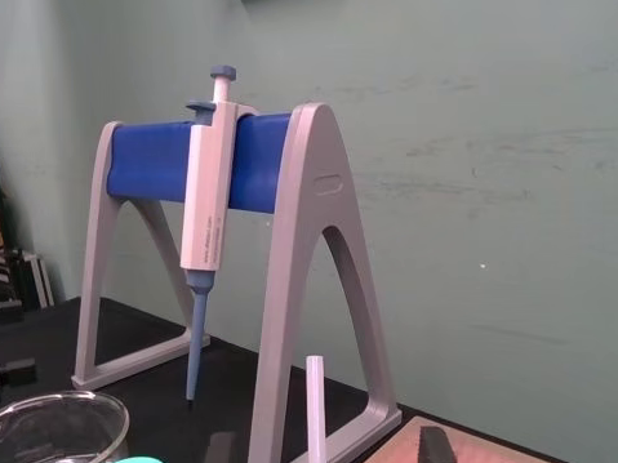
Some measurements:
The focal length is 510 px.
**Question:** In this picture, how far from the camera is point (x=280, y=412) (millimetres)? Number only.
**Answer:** 326

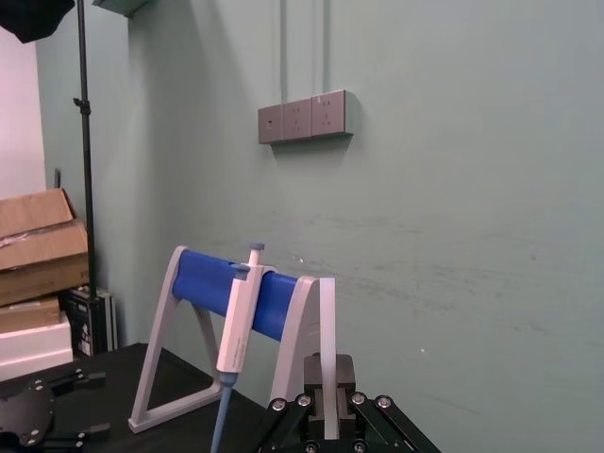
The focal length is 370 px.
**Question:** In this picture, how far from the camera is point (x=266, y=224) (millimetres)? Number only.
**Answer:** 981

